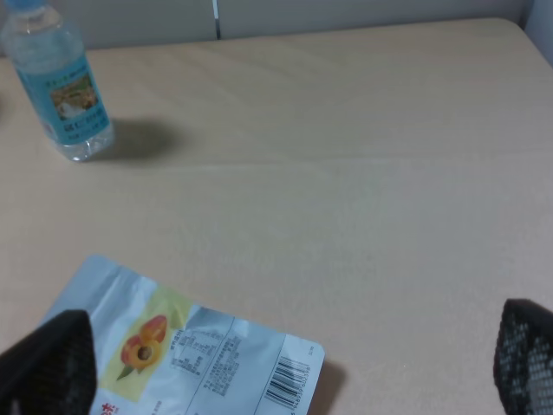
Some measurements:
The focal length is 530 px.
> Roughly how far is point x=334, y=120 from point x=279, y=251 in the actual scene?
About 0.182 metres.
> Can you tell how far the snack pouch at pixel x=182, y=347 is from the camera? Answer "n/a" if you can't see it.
About 0.372 metres.
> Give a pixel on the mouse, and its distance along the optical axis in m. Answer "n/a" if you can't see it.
n/a
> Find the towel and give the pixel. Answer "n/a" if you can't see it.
n/a
